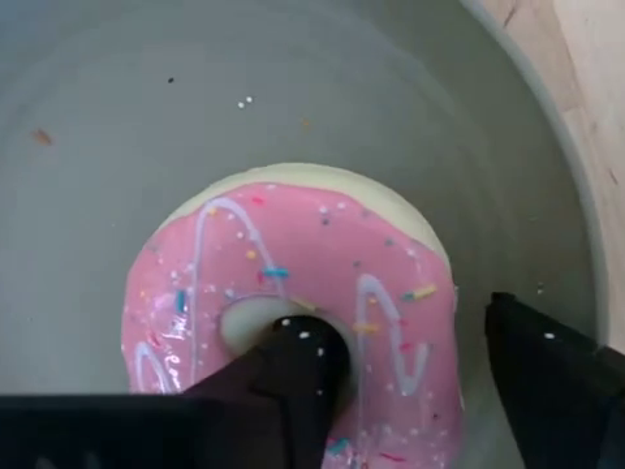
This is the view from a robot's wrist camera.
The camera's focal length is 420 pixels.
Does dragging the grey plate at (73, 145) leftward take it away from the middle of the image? yes
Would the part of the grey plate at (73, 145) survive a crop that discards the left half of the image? no
